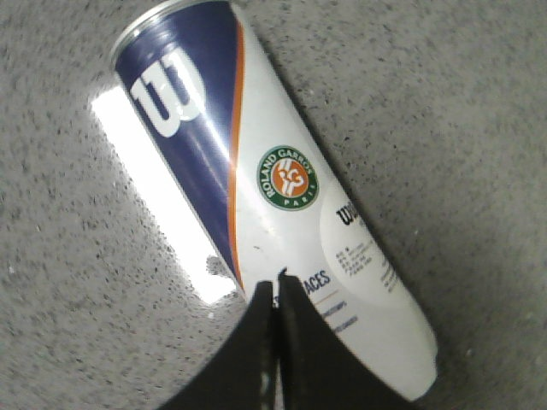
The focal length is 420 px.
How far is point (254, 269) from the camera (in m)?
0.188
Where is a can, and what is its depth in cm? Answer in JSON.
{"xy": [255, 178], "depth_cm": 18.4}
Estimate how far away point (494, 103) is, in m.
0.261
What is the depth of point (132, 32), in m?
0.184
